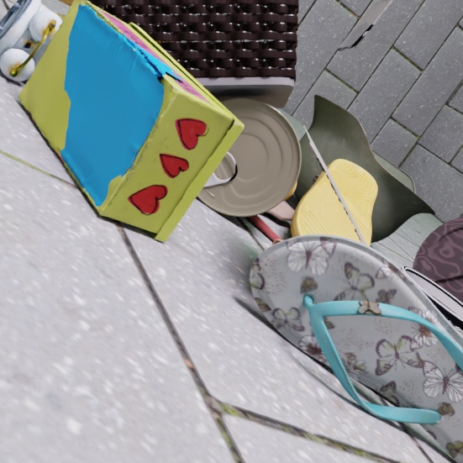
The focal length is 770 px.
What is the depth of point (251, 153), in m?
0.823
